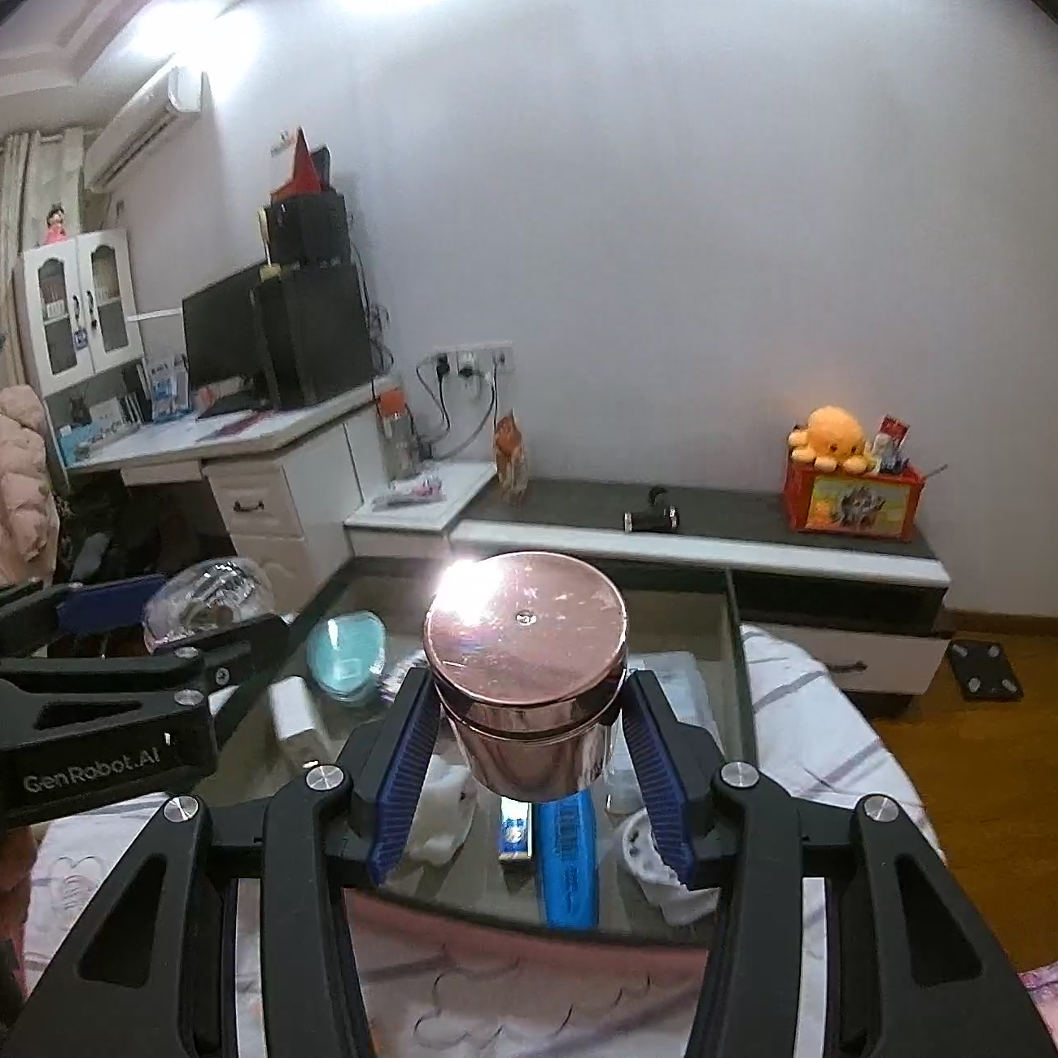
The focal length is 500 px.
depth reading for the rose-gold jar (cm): 11
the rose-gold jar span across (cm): 4
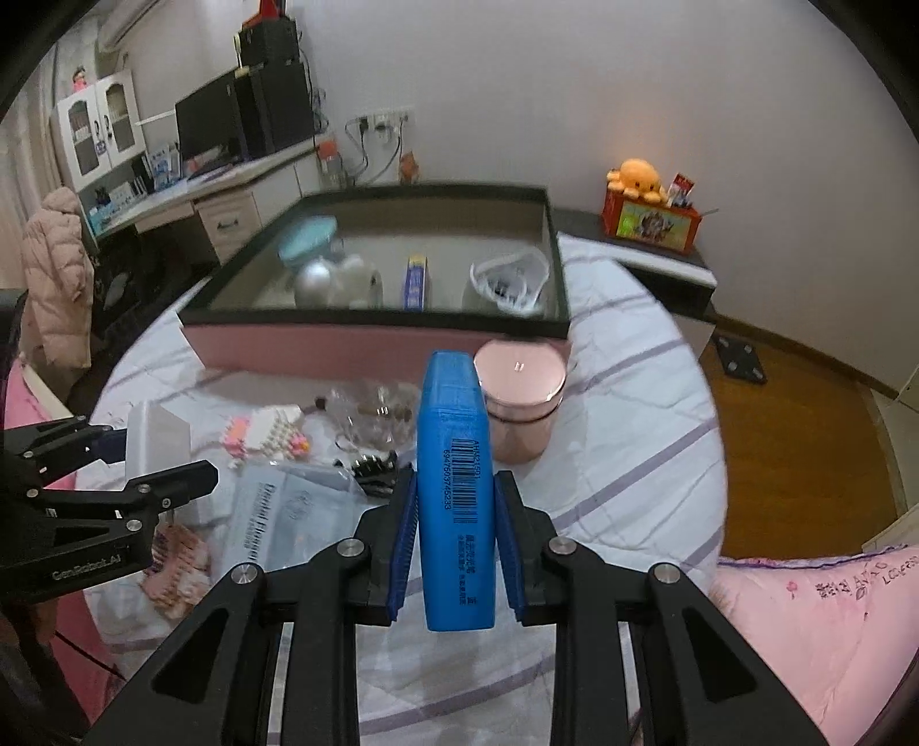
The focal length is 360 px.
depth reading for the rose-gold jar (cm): 16
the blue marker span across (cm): 2
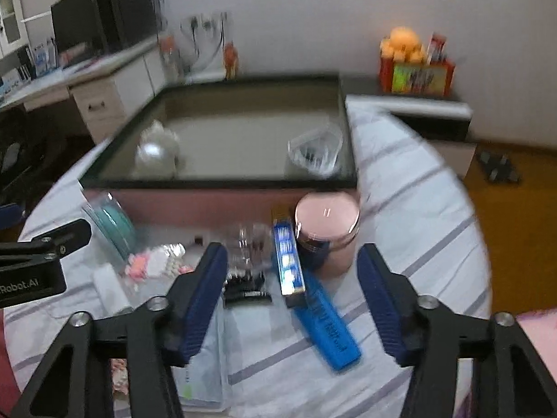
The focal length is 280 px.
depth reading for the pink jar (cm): 19
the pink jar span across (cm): 4
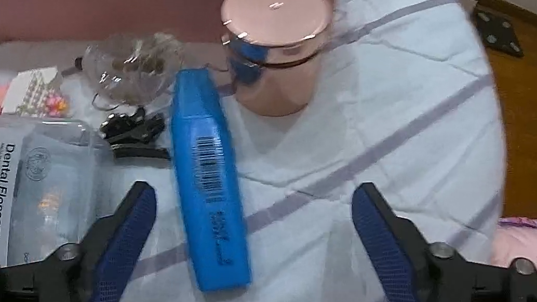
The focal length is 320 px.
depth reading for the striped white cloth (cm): 15
